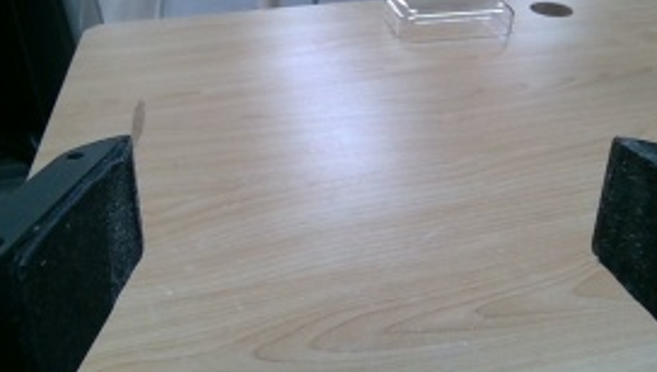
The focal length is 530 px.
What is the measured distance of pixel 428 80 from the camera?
18.59 inches

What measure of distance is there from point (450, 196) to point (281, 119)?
0.154 meters

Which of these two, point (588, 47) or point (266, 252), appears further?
point (588, 47)

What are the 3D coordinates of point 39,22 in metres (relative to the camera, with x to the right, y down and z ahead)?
(-0.752, -0.424, 1.315)

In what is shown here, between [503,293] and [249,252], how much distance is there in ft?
0.468

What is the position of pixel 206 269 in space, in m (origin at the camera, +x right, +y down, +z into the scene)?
(-0.070, 0.047, 0.301)

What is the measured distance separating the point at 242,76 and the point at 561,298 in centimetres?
33.0

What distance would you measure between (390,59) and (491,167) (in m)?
0.184

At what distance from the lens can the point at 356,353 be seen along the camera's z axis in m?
0.258

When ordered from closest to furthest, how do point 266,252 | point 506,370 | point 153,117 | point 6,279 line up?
point 6,279 → point 506,370 → point 266,252 → point 153,117

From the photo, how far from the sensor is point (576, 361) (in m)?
0.253

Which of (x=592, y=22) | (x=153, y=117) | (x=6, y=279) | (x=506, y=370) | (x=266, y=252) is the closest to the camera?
(x=6, y=279)

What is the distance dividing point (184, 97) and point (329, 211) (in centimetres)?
19.7

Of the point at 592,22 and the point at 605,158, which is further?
the point at 592,22

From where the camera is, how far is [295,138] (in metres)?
0.403

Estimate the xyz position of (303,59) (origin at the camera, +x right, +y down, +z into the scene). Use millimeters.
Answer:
(-25, -125, 511)

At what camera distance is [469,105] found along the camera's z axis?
1.430 feet

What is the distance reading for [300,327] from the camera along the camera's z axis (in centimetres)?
26.9

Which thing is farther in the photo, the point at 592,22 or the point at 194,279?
the point at 592,22

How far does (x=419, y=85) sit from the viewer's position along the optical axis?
465mm

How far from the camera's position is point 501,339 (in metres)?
0.262

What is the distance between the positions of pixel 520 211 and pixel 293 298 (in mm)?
154

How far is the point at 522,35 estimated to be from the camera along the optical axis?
0.547 metres
